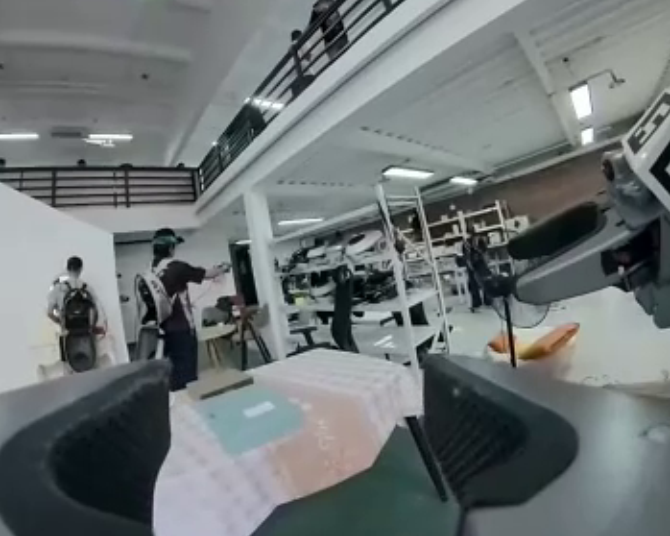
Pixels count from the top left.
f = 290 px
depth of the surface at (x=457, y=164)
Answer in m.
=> about 5.09m
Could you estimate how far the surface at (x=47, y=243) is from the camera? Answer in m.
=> about 2.61m
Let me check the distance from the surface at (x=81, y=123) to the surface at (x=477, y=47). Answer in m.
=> about 9.00m
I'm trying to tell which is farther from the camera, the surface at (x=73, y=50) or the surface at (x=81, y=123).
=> the surface at (x=81, y=123)
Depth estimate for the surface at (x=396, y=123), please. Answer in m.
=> about 3.17m
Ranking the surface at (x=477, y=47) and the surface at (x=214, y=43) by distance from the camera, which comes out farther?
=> the surface at (x=214, y=43)
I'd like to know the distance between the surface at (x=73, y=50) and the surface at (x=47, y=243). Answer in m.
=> about 4.34m
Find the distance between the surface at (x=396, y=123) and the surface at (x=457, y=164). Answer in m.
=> about 2.51m
